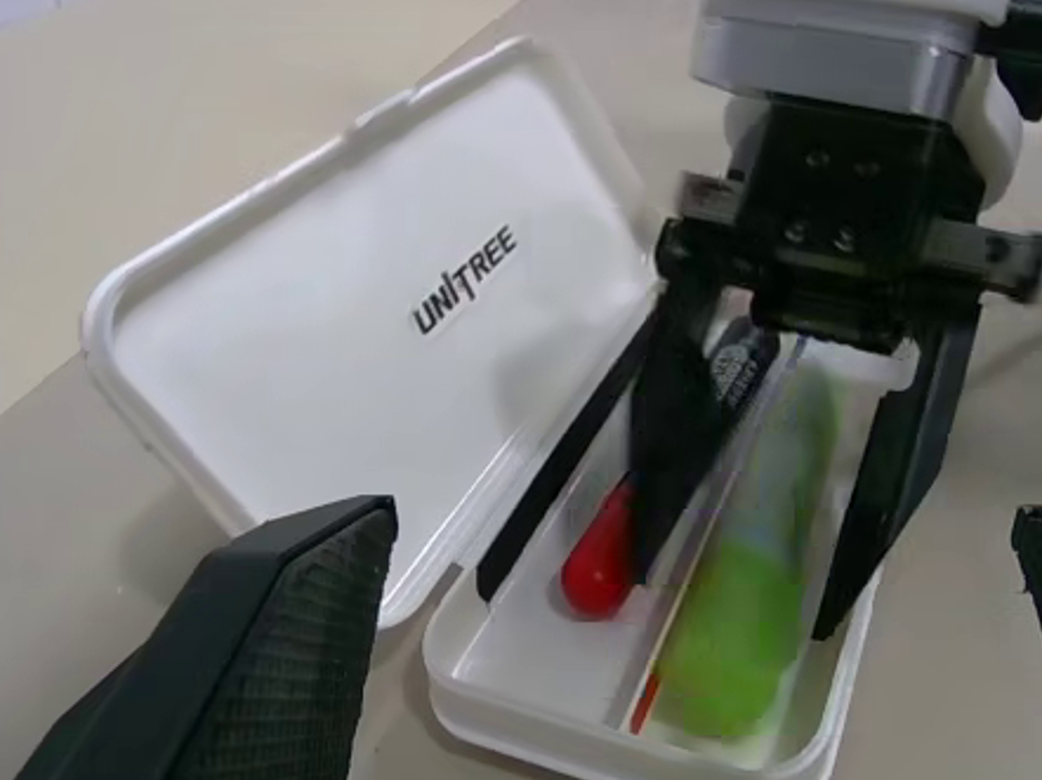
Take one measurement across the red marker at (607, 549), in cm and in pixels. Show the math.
Real size ~ 1.4 cm
Edge pixels: (574, 549), (632, 549)
Size in pixels = 632 - 574 = 58 px
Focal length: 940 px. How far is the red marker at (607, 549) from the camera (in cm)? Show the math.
Depth = focal length * real size / size in pixels = 940 * 1.4 / 58 = 22.7 cm
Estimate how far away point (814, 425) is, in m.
0.258
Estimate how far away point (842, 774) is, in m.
0.179
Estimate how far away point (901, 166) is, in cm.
16.0
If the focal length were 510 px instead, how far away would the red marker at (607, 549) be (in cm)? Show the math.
Depth = focal length * real size / size in pixels = 510 * 1.4 / 58 = 12.3 cm
